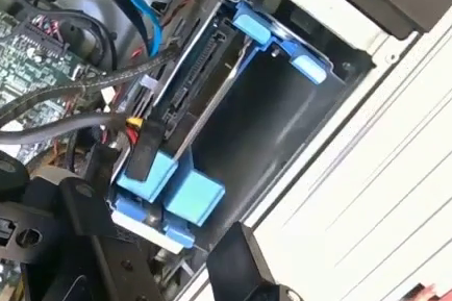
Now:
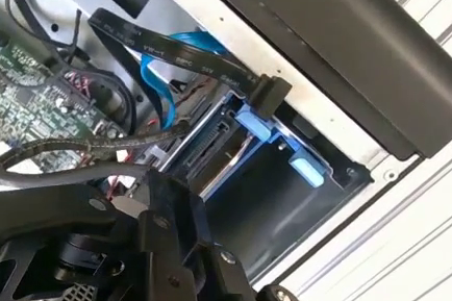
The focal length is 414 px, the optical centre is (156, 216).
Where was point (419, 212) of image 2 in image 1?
[401, 111]
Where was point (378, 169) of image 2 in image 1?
[379, 53]
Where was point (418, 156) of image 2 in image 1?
[417, 33]
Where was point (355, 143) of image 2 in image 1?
[356, 28]
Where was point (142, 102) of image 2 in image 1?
[117, 38]
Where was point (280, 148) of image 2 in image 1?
[274, 55]
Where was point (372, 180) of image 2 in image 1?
[374, 66]
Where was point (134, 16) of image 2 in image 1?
out of view
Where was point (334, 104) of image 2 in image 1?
out of view
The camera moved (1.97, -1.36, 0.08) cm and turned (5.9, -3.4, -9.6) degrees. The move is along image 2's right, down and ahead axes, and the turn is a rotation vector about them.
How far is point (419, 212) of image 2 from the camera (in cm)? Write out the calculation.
Match in image 1: (401, 111)
Lens distortion: small
With the camera's turn undone = (401, 111) rotated by (-5.9, 3.4, 9.6) degrees = (442, 197)
Disparity in x = 442 − 419 = 23 px
Pixels from centre = 442 − 156 = 286 px
Depth = (focal length × move right − pixels from centre × move ahead) / disparity = (414 × 1.97 − 286 × 0.08) / 23 = (815.58 − 22.88) / 23 = 792.7 / 23 = 34.5 cm
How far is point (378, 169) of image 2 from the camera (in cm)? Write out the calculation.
Match in image 1: (379, 53)
Lens distortion: small
With the camera's turn undone = (379, 53) rotated by (-5.9, 3.4, 9.6) degrees = (425, 137)
Disparity in x = 425 − 378 = 47 px
Pixels from centre = 425 − 156 = 269 px
Depth = (focal length × move right − pixels from centre × move ahead) / disparity = (414 × 1.97 − 269 × 0.08) / 47 = (815.58 − 21.52) / 47 = 794.06 / 47 = 16.9 cm
